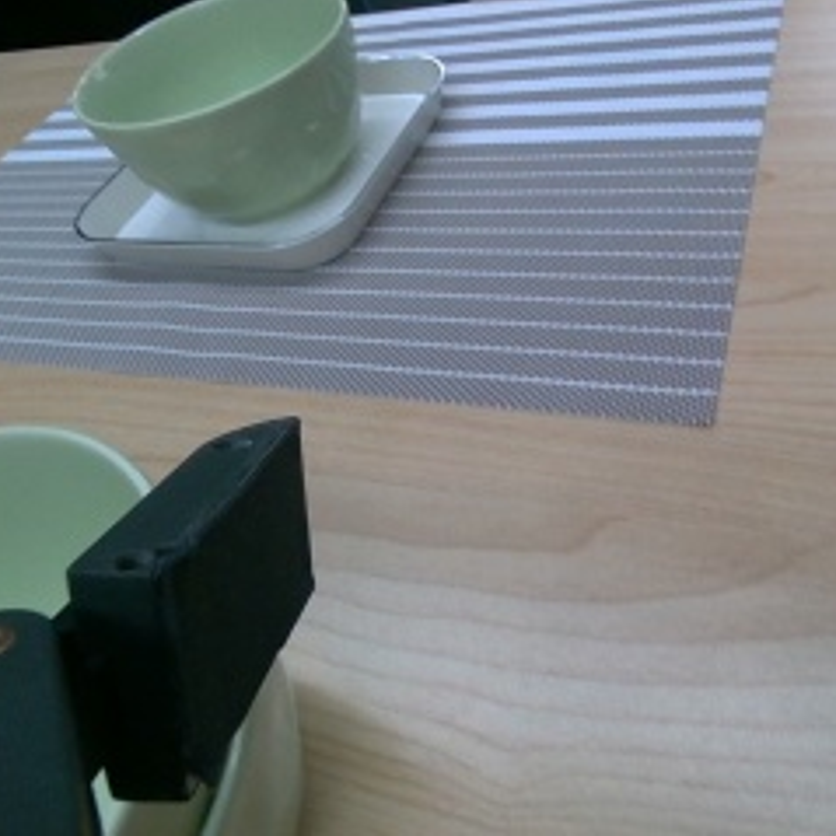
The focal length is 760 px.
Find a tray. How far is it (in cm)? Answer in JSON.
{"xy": [166, 246], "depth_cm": 32.2}
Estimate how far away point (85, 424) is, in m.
0.29
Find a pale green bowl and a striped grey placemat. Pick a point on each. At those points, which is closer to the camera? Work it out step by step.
Pale green bowl: pixel (166, 96), depth ≈ 35.9 cm
Striped grey placemat: pixel (526, 292), depth ≈ 28.1 cm
Depths: 28.1 < 35.9
Answer: striped grey placemat
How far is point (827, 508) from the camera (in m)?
0.20
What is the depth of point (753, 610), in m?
0.19
